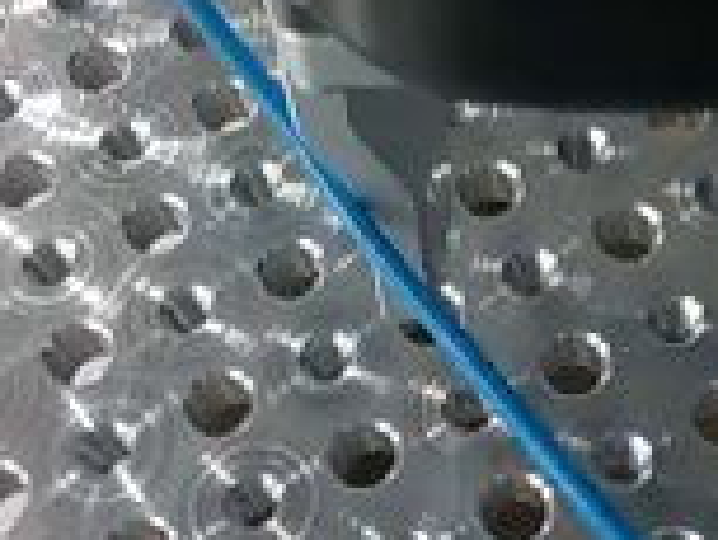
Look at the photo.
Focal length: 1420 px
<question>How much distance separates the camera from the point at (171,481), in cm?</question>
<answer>18.2</answer>
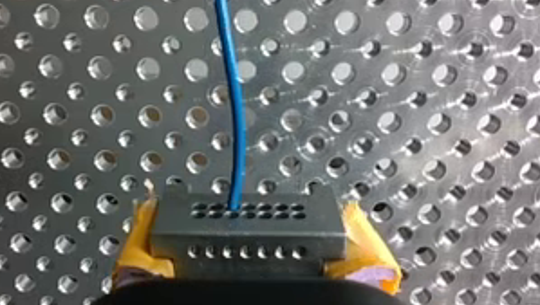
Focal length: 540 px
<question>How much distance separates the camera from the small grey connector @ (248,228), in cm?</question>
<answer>11.6</answer>
